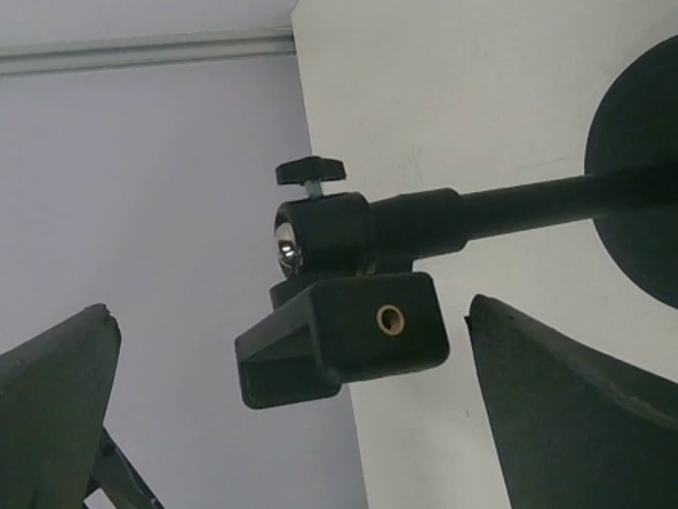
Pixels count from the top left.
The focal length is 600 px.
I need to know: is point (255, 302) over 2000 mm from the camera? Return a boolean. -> False
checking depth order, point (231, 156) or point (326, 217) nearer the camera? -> Point (326, 217).
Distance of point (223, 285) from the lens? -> 777 mm.
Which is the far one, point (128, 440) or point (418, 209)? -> Point (128, 440).
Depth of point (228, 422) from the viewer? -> 779 mm.
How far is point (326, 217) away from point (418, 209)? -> 32 mm.
